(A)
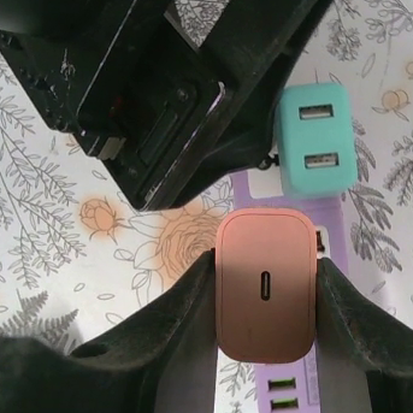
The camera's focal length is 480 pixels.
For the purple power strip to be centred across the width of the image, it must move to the left.
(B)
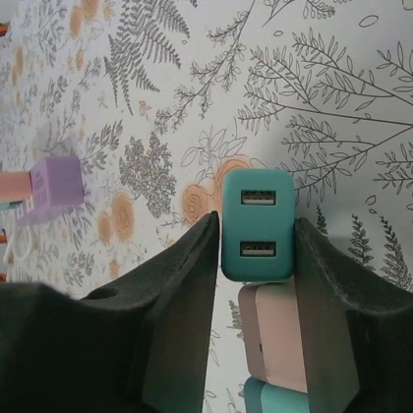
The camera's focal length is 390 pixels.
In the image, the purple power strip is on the left.
